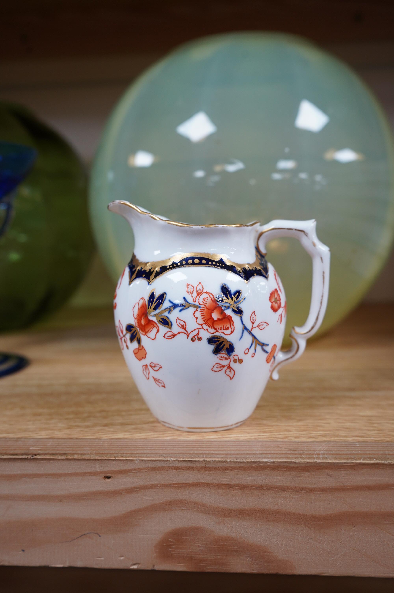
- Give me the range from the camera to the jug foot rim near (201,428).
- 13.1 inches.
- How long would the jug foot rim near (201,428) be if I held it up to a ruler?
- 1.5 inches.
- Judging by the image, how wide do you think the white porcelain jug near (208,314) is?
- 3.6 inches.
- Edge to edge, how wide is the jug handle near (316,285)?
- 1.3 inches.
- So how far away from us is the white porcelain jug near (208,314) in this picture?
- 12.2 inches.
